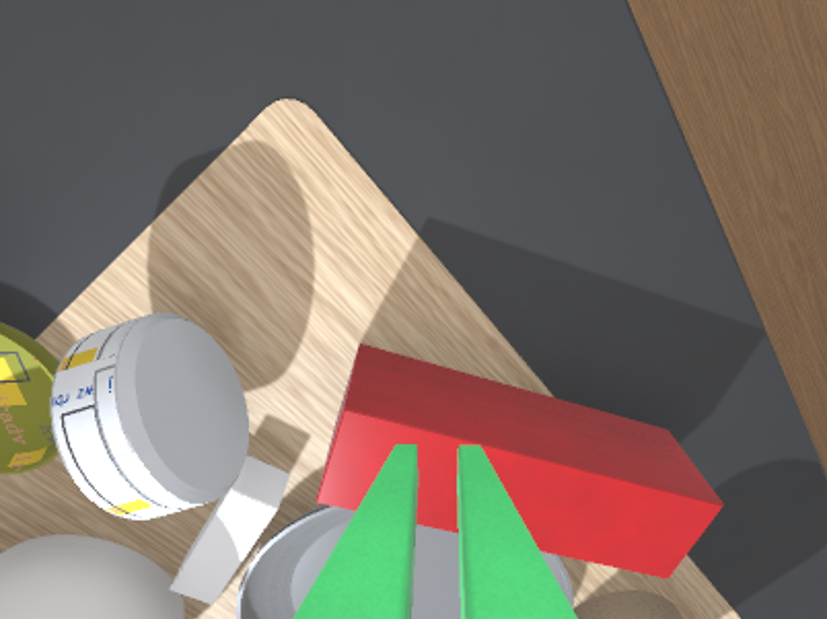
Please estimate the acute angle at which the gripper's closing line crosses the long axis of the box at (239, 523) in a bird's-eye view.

57°

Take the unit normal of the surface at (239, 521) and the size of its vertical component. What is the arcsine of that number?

90°

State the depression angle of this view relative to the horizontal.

68°

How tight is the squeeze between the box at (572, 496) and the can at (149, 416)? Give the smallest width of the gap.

4 cm

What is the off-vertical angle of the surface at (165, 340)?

0°

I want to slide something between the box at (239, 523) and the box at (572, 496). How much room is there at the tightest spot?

4 cm

